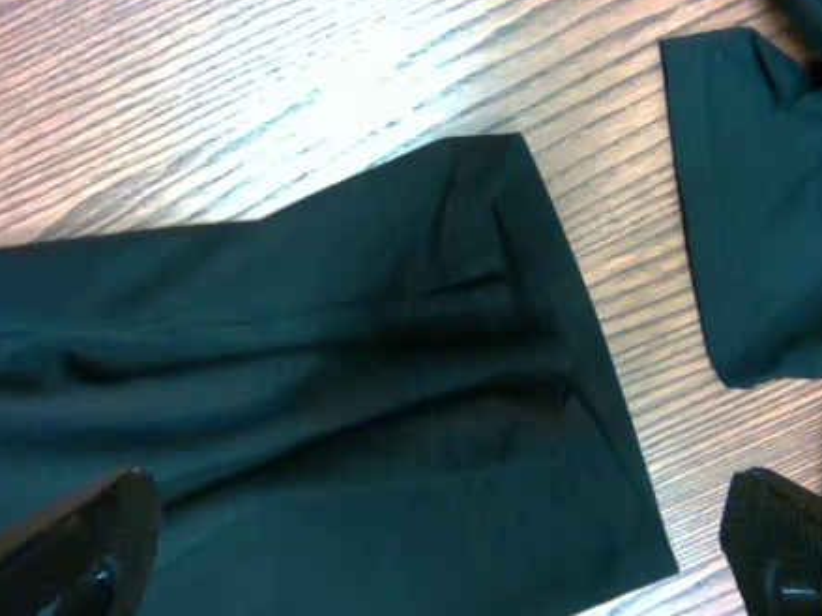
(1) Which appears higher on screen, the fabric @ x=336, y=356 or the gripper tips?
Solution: The fabric @ x=336, y=356
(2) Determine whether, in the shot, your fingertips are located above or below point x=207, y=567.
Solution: Above
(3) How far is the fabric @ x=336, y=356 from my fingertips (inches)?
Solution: Approximately 7.2 inches
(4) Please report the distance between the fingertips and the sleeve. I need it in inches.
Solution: Approximately 9.7 inches
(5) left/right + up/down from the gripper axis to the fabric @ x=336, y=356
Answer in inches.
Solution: 1.9 inches to the left / 2.9 inches down
